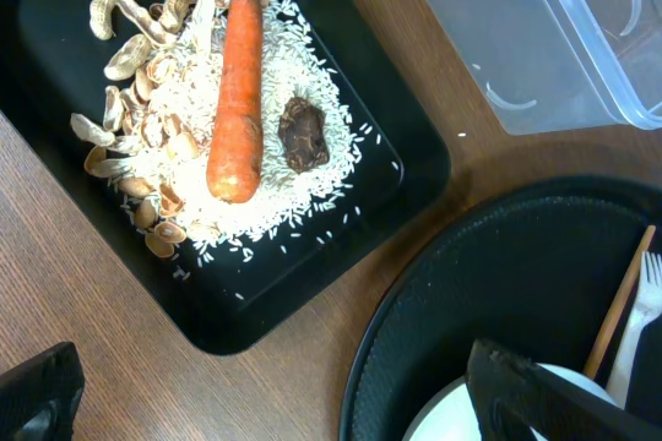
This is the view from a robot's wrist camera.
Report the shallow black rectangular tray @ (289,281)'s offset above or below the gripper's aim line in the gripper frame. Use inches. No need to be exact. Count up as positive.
-3
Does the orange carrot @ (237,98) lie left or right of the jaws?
left
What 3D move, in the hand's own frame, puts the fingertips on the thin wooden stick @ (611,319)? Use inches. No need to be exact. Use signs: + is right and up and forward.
[10, -5, 7]
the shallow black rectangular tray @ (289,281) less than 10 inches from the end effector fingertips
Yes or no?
yes
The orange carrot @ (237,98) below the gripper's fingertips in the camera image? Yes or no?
no
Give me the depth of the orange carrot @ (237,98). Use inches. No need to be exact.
9
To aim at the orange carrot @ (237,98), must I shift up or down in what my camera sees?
up
